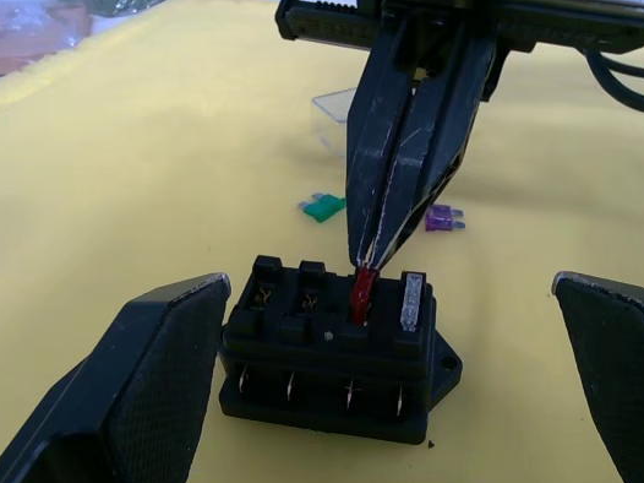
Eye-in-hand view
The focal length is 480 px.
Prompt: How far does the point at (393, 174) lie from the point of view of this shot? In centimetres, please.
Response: 12 cm from the camera.

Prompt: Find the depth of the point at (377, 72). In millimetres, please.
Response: The point at (377, 72) sits about 131 mm away.

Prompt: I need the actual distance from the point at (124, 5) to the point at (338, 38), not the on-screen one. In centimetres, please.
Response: About 49 cm, straight-line.

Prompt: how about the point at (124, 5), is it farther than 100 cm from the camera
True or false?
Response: False.

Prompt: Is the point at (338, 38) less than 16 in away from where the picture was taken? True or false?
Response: True.

